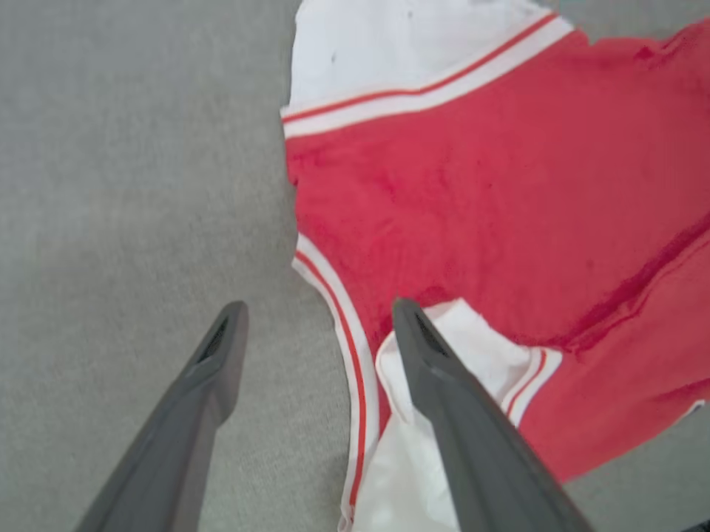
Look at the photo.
| straight-line distance the surface at [459, 451] to the surface at [668, 112] | 269 millimetres |
| straight-line distance the surface at [542, 362] to the surface at [584, 208] | 93 millimetres |
| straight-line distance the surface at [696, 481] to the surface at [685, 202] | 168 millimetres |
